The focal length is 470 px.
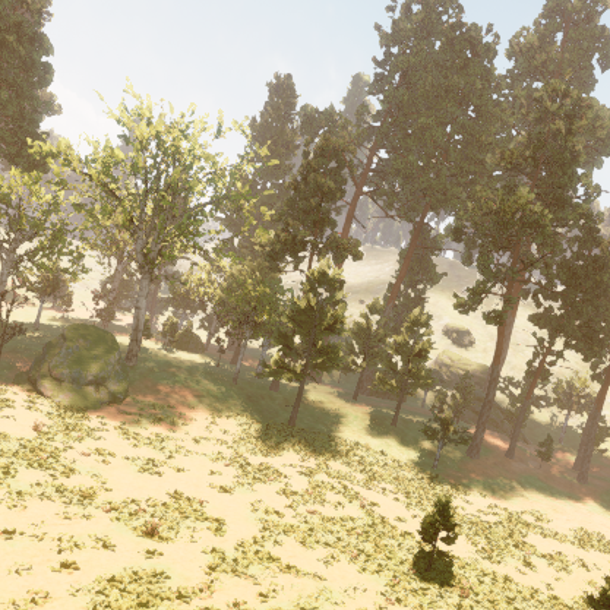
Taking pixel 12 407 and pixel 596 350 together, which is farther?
pixel 596 350

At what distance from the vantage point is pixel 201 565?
17.2 meters

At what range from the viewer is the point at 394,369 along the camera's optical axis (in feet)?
145

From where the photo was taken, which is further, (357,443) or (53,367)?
(357,443)

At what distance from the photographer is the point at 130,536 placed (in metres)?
18.3

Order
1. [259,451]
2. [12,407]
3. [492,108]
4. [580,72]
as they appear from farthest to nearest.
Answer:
1. [580,72]
2. [492,108]
3. [259,451]
4. [12,407]

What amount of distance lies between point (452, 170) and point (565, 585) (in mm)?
45477

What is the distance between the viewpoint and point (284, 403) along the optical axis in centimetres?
4320

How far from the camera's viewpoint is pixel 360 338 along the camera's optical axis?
5125 cm

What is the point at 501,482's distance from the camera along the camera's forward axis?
1488 inches

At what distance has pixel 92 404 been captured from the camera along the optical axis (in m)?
33.8

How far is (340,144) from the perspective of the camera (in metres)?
42.6

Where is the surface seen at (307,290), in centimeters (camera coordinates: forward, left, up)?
(3931, -47, 111)

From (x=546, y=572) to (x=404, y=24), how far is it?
217 ft

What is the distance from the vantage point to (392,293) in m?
60.1

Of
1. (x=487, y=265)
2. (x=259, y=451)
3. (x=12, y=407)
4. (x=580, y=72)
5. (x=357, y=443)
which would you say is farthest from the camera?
(x=580, y=72)

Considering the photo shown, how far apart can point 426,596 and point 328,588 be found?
14.1 feet

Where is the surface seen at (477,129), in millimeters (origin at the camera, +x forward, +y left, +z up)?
(53636, -20153, 20116)

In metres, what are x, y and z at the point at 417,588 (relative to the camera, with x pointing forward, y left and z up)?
(18.50, -4.79, -11.99)

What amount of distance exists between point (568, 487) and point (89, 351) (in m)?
43.9

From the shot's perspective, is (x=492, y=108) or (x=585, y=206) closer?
(x=585, y=206)

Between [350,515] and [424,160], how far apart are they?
44.6 meters

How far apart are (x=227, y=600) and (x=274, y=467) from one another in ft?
49.9
